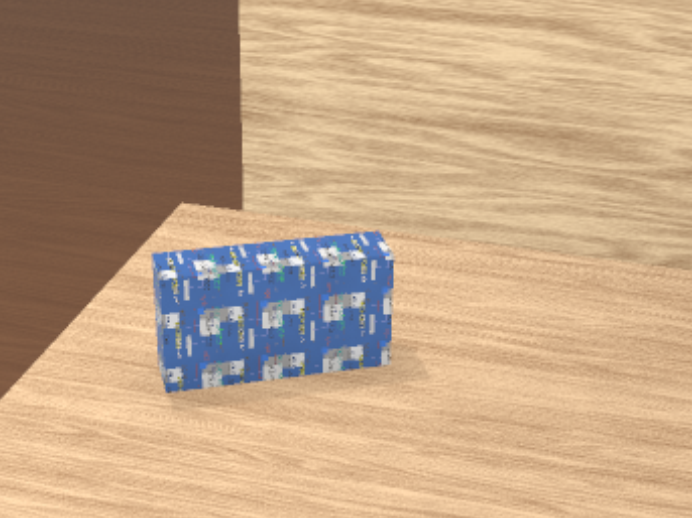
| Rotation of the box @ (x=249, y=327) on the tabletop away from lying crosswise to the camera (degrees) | 15 |
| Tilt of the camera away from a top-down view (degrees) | 63 |
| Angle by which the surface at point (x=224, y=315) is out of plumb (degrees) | 0 |
